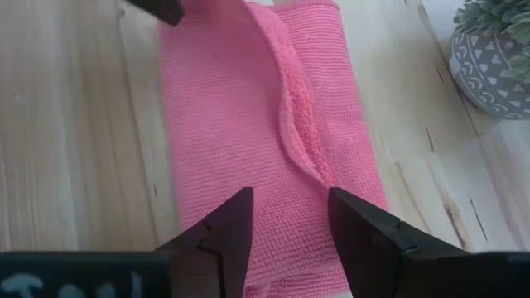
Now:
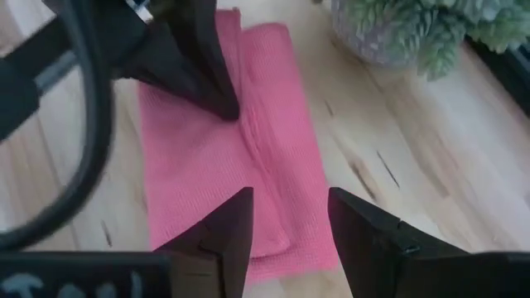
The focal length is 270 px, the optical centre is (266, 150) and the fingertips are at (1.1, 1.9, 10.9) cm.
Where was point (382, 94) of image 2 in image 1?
[478, 140]
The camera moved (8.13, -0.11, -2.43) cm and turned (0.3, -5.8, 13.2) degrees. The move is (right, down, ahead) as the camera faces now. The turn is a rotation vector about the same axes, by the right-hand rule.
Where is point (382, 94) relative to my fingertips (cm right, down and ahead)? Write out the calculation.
In image 1: (478, 140)
Lens distortion: small
With the camera's turn undone = (478, 140) rotated by (-0.3, 5.8, -13.2) degrees = (517, 85)
Shift in x = 517 - 382 = 135 px
Pixels from centre = 517 - 266 = 251 px
Depth = (focal length * move right - pixels from centre * move ahead) / shift = (270 * 8.13 - 251 * (-2.43)) / 135 = (2195.1 - (-609.93)) / 135 = 2805.03 / 135 = 20.8 cm
Right of the camera = (x - centre x) * depth / focal length = (382 - 266) * 20.8 / 270 = 8.9 cm
Down from the camera = (y - centre y) * depth / focal length = (94 - 150) * 20.8 / 270 = -4.3 cm
Offset = (right, down, depth) - fingertips = (8.9, -4.3, 20.8) - (1.1, 1.9, 10.9) = (7.8, -6.2, 9.9) cm
Between the fingers? no
